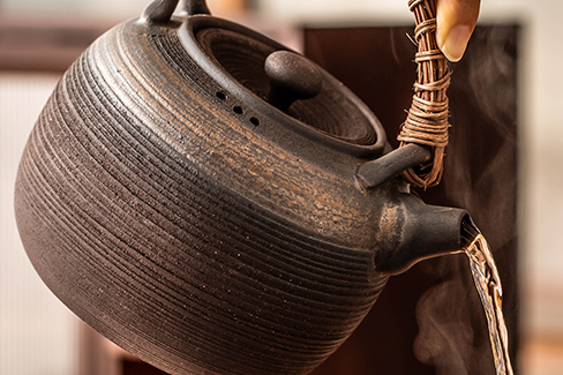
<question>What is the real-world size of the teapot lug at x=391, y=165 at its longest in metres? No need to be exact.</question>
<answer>about 0.03 metres</answer>
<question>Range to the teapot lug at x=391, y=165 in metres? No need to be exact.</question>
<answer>about 0.76 metres</answer>
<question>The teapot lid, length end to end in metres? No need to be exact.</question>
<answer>about 0.09 metres</answer>
